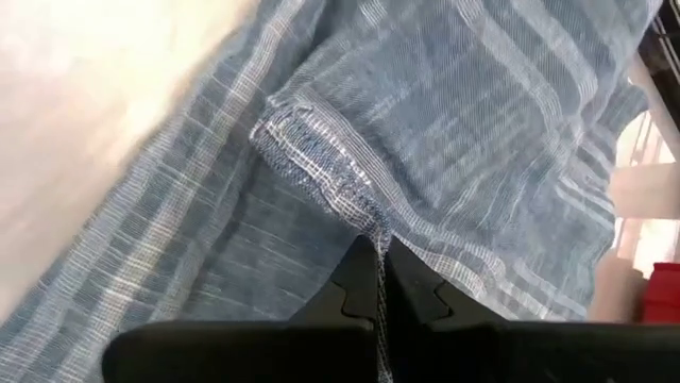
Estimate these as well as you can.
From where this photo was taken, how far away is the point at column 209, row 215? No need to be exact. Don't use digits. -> Thirteen centimetres
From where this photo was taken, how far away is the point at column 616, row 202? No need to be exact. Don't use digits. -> Thirty-two centimetres
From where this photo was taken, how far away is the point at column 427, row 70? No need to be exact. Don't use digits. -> Fifteen centimetres
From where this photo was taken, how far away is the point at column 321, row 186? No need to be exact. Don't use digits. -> Twelve centimetres
